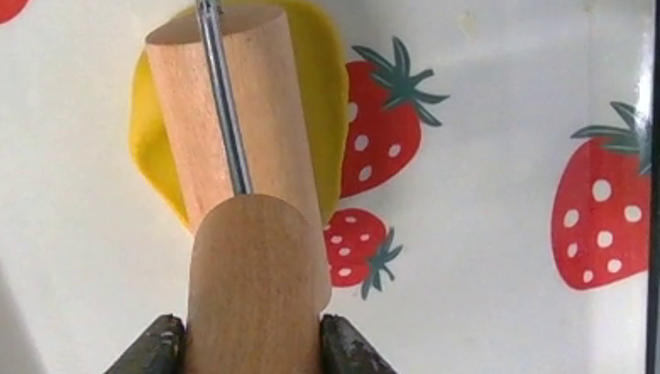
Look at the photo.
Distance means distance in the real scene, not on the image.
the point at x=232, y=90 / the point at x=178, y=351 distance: 0.09 metres.
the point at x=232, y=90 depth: 0.19 metres.
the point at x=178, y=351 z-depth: 0.12 metres.
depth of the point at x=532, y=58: 0.27 metres.
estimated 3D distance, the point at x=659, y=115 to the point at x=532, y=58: 0.06 metres.
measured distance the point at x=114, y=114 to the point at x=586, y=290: 0.21 metres.
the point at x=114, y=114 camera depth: 0.23 metres.
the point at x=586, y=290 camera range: 0.32 metres.
